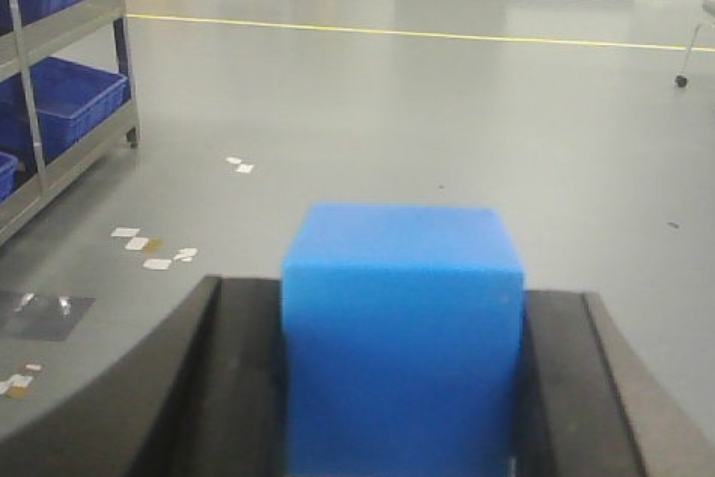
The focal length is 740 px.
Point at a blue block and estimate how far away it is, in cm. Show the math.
Position in the image: (405, 294)
Opposite edges: (287, 339), (518, 347)
Size in pixels = √((518 − 287)² + (347 − 339)²) = 231 px
True size ≈ 3.1 cm
Distance from the camera = focal length × true size ÷ size in pixels = 740 × 3.1 ÷ 231 = 9.9 cm
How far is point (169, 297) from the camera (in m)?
1.803
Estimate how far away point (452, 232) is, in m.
0.110
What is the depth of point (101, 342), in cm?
164.1
